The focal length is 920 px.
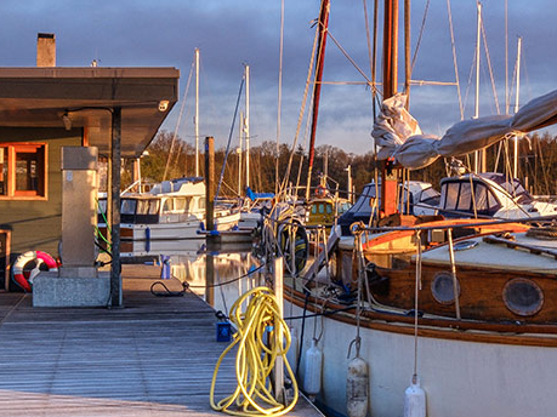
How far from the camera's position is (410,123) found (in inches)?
410

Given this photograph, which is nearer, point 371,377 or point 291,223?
point 371,377

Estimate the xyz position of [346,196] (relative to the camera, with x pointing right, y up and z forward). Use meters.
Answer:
(3.77, 0.64, 50.72)

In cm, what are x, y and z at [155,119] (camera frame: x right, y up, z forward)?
(-198, 145, 1511)

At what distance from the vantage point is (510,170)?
29.4m

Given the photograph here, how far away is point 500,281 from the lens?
23.4ft

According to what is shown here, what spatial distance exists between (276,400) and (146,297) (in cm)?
812

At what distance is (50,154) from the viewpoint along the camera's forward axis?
52.4 ft

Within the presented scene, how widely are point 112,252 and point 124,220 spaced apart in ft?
95.1

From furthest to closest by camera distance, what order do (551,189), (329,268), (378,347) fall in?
1. (551,189)
2. (329,268)
3. (378,347)

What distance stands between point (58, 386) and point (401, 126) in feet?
15.5

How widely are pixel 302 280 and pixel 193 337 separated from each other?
142 cm

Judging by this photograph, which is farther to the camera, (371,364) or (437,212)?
(437,212)

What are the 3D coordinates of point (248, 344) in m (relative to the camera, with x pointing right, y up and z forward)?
(-0.23, -1.03, 7.02)

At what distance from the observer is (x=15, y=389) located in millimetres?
7699

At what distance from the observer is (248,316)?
7.22 meters

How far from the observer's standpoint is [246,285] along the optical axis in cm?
2524

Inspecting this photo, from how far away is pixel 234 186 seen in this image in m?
59.7

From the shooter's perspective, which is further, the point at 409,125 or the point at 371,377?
the point at 409,125

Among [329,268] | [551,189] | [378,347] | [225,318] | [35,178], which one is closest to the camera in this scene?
[378,347]

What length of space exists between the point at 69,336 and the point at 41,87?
10.3ft

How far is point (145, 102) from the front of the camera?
12461 millimetres

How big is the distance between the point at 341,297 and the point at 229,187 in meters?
52.2
